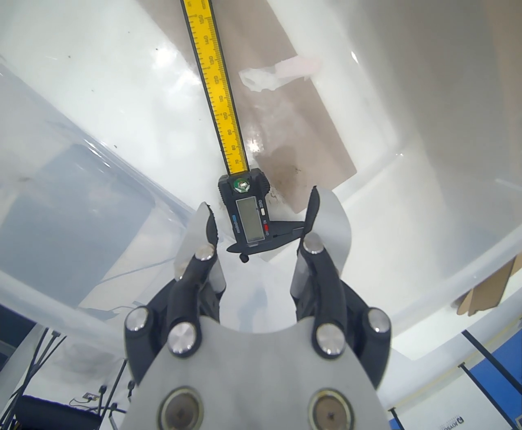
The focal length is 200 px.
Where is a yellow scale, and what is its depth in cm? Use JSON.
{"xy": [198, 12], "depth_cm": 9.1}
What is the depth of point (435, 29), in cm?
11.8
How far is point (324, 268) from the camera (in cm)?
7.8
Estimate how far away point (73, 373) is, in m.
1.25
